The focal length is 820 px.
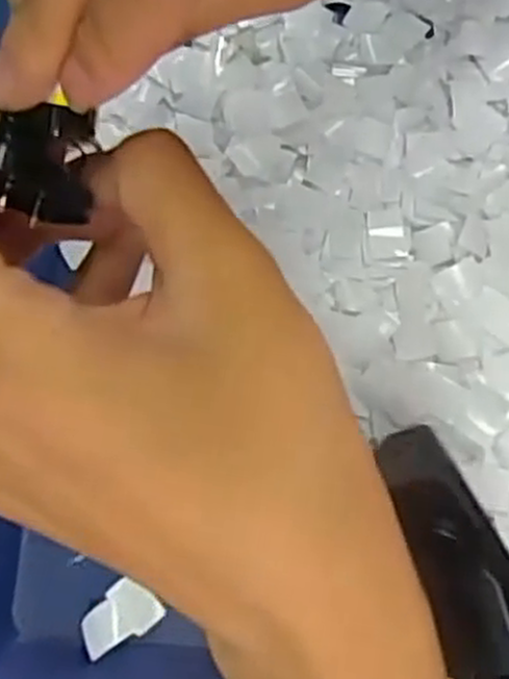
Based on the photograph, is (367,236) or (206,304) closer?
(206,304)

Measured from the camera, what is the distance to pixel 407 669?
0.610 feet

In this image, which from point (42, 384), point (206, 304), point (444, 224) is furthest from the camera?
point (444, 224)

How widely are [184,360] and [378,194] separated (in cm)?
19.3

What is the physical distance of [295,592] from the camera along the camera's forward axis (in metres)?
0.175

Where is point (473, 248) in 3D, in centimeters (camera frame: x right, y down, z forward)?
(8.7, -3.6, 32.2)

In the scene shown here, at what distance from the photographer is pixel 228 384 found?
16.3 cm

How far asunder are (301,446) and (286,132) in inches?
7.61

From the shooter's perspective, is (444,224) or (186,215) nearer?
(186,215)

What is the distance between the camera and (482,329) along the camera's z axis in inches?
12.85

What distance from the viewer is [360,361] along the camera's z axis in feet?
1.092

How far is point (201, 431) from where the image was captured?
0.161m

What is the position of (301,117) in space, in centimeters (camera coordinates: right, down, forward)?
(2.0, -9.2, 33.0)

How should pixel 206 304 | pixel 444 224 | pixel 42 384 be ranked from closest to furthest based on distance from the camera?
pixel 42 384, pixel 206 304, pixel 444 224

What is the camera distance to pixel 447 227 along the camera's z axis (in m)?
0.329

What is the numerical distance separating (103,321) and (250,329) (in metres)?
0.029

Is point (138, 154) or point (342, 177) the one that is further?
point (342, 177)

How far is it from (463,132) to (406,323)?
82 millimetres

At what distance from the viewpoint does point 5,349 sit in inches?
5.75

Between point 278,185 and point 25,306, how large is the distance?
19.5 cm

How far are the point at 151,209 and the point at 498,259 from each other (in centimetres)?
19.3

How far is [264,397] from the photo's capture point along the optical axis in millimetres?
165

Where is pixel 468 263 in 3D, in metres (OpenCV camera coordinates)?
(0.085, -0.030, 0.323)
